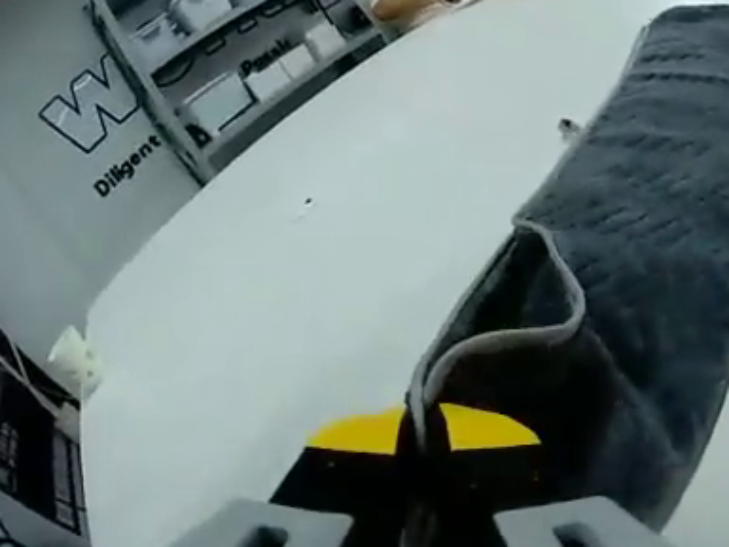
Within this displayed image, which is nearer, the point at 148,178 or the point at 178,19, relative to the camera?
the point at 178,19

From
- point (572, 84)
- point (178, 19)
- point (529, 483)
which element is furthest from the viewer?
point (178, 19)

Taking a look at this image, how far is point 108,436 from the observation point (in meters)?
0.384

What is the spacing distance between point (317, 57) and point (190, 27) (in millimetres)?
977

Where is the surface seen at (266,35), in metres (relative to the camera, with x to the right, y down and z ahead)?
(-0.779, -1.709, 2.496)

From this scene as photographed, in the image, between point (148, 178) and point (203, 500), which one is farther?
point (148, 178)

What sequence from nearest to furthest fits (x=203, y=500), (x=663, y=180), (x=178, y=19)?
(x=663, y=180), (x=203, y=500), (x=178, y=19)

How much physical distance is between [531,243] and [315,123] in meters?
0.703

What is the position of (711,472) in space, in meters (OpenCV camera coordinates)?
(0.143, 0.094, 0.107)

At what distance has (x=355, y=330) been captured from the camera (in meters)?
0.301

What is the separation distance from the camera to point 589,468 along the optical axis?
139 mm

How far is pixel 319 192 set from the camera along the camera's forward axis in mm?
526

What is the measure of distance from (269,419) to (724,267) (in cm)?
31.4

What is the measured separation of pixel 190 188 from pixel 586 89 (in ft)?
8.480

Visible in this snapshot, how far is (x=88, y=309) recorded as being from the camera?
204.3 cm

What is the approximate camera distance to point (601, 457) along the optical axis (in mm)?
139

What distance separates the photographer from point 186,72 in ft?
7.432

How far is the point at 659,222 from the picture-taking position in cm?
19.8

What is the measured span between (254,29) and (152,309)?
103.93 inches

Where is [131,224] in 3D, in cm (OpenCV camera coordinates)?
(-155.1, -27.9, 230.9)

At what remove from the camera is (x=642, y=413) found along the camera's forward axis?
5.48 inches

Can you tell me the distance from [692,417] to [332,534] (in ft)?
0.527

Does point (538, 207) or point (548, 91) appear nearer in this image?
point (538, 207)
